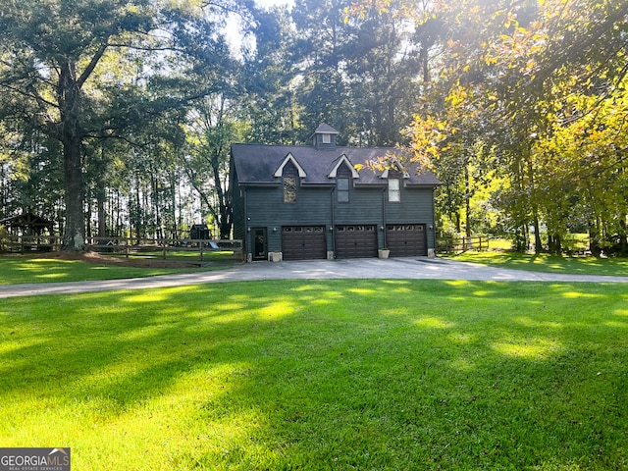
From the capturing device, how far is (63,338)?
18.7ft

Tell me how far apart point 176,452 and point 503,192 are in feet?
14.6

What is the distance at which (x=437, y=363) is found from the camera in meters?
4.45

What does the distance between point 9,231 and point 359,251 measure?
3513 cm

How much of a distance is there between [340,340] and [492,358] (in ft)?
6.55

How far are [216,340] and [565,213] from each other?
4874 mm

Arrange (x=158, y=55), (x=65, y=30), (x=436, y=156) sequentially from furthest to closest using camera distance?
1. (x=158, y=55)
2. (x=65, y=30)
3. (x=436, y=156)

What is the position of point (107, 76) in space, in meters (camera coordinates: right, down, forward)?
(-14.92, -11.52, 26.83)

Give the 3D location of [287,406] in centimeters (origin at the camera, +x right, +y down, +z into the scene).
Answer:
(-24, 160, 347)

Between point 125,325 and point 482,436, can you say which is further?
point 125,325

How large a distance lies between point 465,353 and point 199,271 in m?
13.9

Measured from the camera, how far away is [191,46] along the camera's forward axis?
22.2 meters

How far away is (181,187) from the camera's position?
1954 inches

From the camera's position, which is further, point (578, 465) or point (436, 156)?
point (436, 156)

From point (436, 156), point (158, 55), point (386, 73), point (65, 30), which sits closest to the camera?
point (436, 156)

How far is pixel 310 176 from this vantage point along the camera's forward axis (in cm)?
2478

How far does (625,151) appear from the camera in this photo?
4051 millimetres

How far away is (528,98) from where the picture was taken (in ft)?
13.6

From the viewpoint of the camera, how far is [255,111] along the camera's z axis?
34844mm

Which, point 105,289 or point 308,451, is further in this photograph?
point 105,289

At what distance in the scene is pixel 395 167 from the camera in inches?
210

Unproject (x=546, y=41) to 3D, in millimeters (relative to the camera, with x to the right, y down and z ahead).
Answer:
(2403, -2007, 3846)

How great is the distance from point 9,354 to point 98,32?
19098mm
